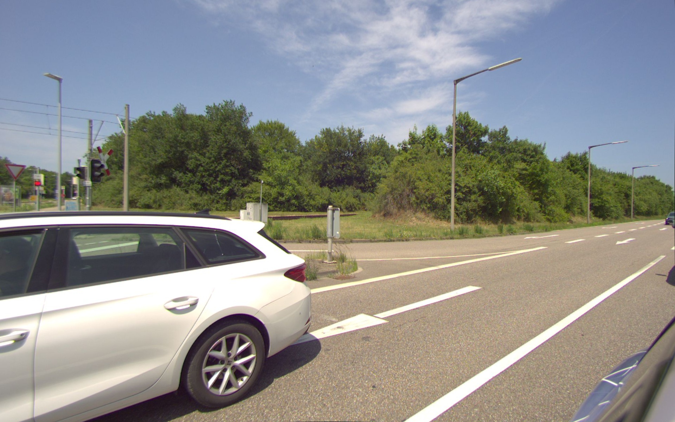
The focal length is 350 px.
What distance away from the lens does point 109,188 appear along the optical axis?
41.0m

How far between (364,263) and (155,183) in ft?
124

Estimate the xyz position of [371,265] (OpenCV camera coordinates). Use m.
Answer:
(1.04, 1.51, 9.34)

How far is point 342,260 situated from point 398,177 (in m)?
20.8

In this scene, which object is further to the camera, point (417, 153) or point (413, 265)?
point (417, 153)

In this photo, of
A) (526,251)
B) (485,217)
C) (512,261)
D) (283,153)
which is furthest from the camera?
(283,153)

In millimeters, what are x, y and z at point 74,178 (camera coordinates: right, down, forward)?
(-14265, -1495, 19248)

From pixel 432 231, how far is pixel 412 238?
330cm

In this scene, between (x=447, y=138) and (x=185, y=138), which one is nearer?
(x=447, y=138)

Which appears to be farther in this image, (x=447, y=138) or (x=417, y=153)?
(x=447, y=138)

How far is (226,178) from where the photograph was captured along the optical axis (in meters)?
40.6

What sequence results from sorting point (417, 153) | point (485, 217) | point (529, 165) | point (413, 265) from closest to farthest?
point (413, 265), point (485, 217), point (417, 153), point (529, 165)

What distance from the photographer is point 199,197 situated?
131ft

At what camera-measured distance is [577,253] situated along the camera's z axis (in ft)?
40.1

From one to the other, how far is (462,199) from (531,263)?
1758 centimetres

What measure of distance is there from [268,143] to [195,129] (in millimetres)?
9731

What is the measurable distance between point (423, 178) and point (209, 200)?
81.8ft

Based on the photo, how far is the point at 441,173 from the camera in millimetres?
26734

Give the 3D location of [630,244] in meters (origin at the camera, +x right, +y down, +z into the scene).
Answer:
(12.92, 1.58, 15.18)

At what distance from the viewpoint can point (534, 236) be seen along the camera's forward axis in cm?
1972

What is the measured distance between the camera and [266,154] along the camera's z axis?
47.8 m

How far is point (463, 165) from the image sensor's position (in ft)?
99.5

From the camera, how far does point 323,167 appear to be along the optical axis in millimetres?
59961
